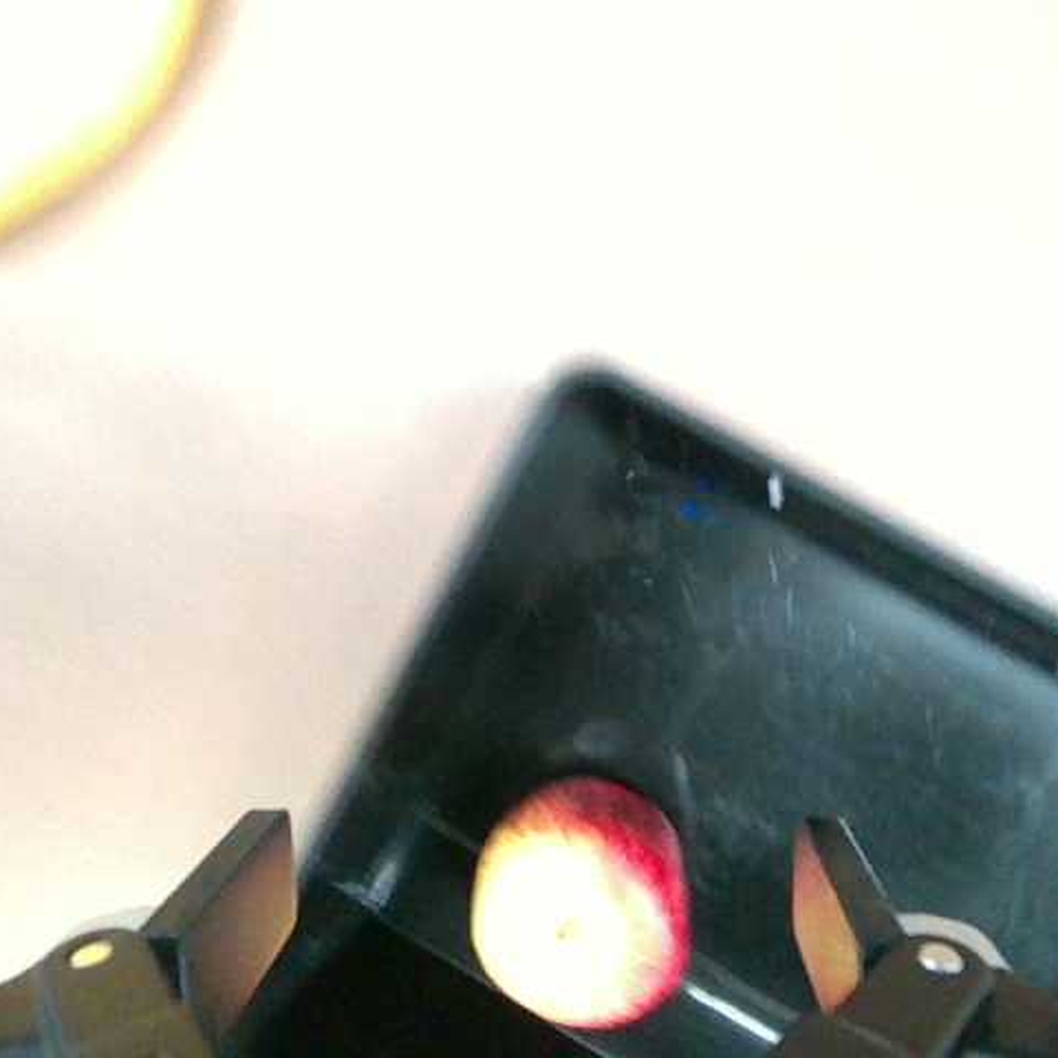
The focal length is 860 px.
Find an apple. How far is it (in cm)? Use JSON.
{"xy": [583, 942], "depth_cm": 25.8}
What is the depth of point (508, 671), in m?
0.323
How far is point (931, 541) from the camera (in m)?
0.301
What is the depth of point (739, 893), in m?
0.317
